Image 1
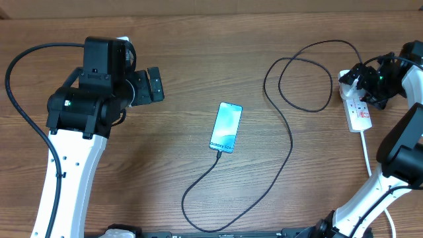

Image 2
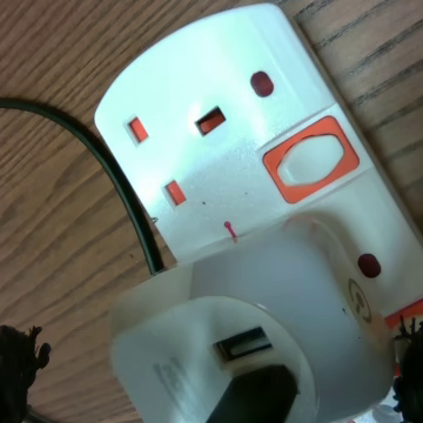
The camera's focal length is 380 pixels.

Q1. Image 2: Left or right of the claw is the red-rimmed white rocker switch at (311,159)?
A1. right

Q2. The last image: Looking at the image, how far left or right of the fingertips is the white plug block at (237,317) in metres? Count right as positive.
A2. 0.003

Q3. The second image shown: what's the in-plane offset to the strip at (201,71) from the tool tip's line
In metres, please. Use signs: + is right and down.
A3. -0.006, -0.063

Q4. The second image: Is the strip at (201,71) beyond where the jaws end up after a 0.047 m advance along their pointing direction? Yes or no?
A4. no

